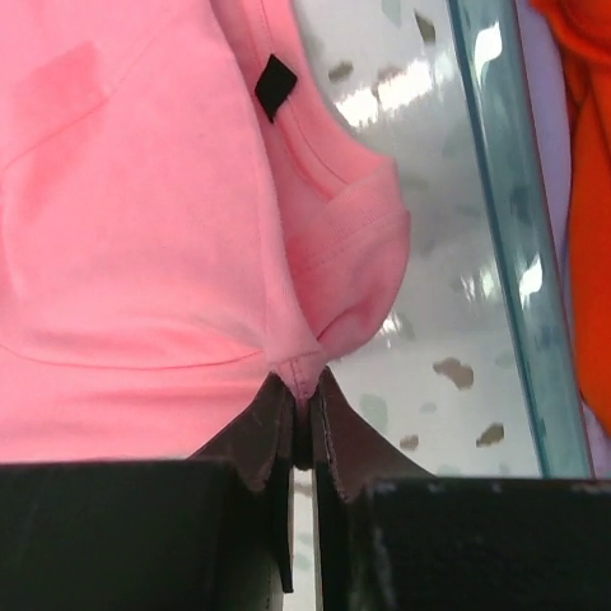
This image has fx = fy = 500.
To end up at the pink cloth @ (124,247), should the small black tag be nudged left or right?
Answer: left
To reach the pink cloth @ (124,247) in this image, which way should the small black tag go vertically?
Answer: down
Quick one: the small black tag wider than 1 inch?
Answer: No
